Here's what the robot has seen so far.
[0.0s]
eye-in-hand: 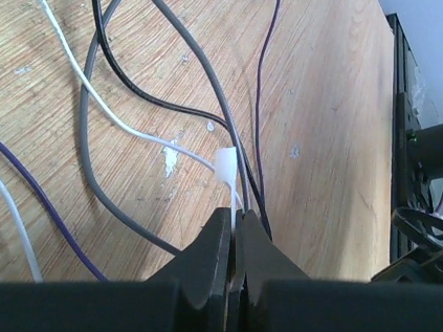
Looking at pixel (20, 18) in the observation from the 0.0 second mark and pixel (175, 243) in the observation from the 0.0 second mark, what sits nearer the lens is pixel (20, 18) in the observation from the 0.0 second mark.
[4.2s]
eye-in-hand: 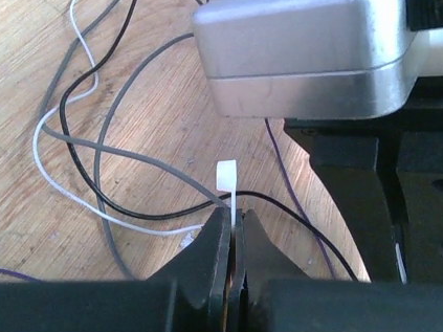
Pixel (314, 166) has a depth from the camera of 12.6 cm.
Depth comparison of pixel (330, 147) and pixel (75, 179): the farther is pixel (75, 179).
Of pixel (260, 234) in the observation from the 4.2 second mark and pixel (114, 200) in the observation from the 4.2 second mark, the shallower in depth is pixel (260, 234) in the observation from the 4.2 second mark.
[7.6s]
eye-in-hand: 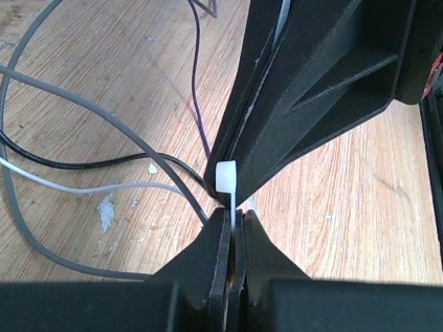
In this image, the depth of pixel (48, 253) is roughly 15.5 cm.
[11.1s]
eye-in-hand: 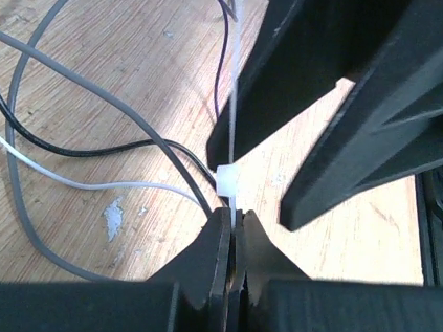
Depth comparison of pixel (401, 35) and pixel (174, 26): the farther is pixel (174, 26).
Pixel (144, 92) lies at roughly 20.9 cm from the camera.
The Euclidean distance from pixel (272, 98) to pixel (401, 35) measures 4.8 cm.
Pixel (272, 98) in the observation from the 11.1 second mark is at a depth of 14.1 cm.
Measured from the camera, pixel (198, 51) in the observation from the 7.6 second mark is 27.6 cm away.
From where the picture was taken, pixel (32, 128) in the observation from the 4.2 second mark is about 23.1 cm away.
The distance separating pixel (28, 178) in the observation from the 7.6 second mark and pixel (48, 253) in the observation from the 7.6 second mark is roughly 3.7 cm.
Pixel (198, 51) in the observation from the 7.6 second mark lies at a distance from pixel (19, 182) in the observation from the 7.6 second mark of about 15.1 cm.
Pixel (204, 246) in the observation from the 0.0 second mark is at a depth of 10.3 cm.
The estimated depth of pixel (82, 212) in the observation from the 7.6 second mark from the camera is 17.8 cm.
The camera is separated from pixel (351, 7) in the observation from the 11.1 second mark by 14.3 cm.
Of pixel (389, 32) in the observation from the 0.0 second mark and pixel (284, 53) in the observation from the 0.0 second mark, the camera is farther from pixel (389, 32) in the observation from the 0.0 second mark.
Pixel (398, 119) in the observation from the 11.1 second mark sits 11.5 cm from the camera.
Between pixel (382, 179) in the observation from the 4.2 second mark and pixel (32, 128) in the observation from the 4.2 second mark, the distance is 19.0 cm.
